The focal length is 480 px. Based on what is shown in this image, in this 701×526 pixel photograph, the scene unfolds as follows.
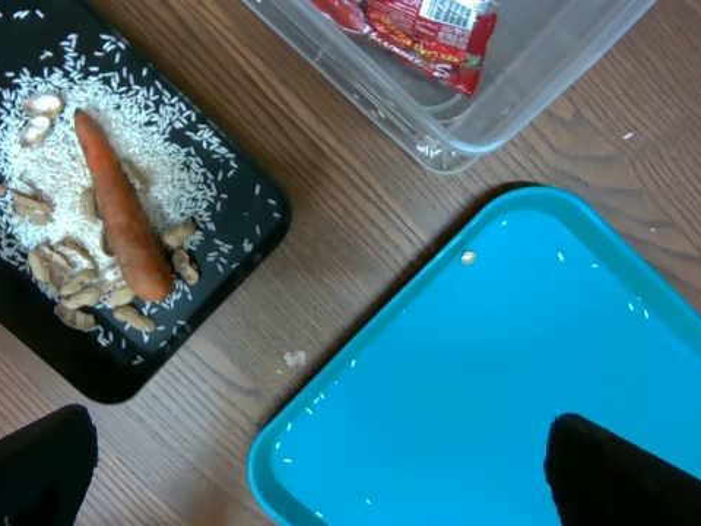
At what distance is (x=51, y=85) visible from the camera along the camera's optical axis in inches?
11.63

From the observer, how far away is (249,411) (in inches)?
13.43

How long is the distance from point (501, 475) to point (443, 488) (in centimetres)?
4.3

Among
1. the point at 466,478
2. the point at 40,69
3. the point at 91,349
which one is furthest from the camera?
the point at 466,478

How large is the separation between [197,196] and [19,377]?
195 mm

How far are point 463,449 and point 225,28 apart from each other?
329mm

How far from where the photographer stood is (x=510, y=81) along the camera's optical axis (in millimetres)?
302

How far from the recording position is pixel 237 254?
1.046 feet

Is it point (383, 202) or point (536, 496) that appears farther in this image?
point (536, 496)

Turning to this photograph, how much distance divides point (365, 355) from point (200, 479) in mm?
160

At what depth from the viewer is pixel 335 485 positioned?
0.350 metres

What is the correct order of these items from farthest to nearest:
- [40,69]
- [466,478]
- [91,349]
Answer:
[466,478], [91,349], [40,69]

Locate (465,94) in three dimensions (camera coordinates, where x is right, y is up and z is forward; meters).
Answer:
(0.068, 0.100, 0.285)

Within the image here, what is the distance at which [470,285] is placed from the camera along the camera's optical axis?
1.063ft

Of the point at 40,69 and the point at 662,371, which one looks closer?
the point at 40,69

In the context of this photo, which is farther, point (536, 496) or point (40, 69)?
point (536, 496)

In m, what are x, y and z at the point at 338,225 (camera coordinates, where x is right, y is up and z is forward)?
(-0.009, 0.025, 0.319)

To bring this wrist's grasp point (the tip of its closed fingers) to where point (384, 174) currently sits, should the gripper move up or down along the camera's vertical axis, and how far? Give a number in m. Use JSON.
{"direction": "up", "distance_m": 0.092}

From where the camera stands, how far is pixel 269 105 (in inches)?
12.01

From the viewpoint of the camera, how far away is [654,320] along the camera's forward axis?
0.330 m

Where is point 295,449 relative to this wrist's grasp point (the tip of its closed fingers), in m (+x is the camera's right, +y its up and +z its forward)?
(-0.034, -0.102, 0.249)

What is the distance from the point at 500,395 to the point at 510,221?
0.400 feet

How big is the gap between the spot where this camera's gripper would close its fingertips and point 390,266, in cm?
23.4

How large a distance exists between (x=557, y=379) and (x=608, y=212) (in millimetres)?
118

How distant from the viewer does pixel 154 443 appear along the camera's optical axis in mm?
345

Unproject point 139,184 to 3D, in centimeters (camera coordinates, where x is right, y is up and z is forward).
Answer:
(-14.0, 5.2, 30.6)

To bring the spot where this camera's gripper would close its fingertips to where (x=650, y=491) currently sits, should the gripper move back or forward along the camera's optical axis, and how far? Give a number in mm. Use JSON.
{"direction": "back", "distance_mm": 26}
